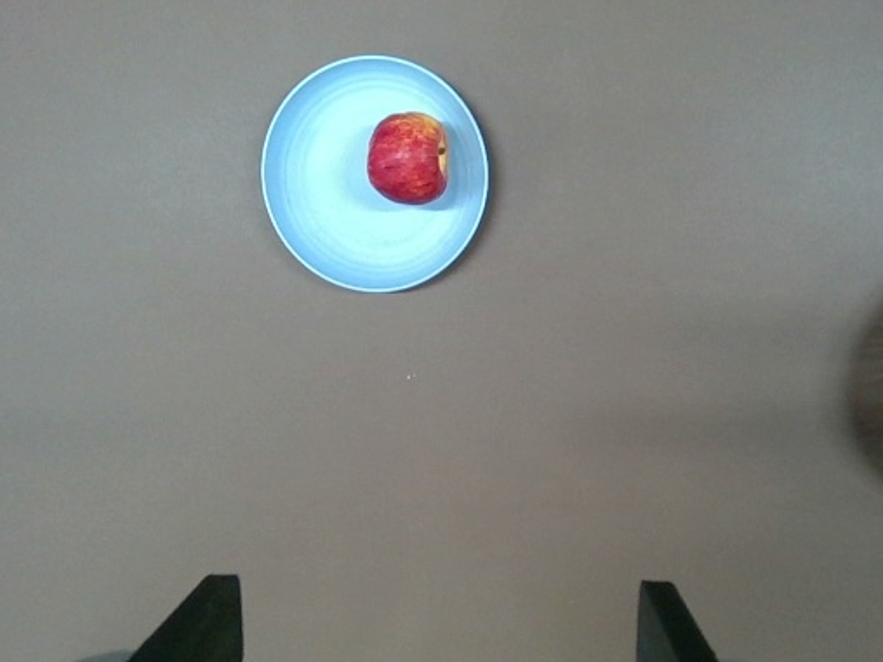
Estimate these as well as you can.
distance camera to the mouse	no mouse visible
can see the blue plate	yes
the apple aperture needed	61 mm
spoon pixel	not in this picture
